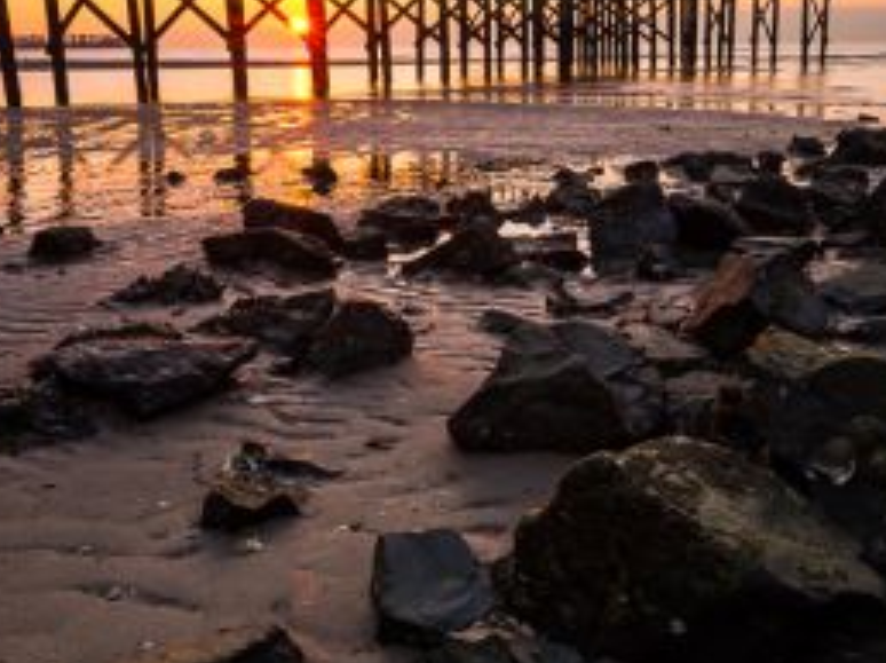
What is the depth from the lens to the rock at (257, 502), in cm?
359.2
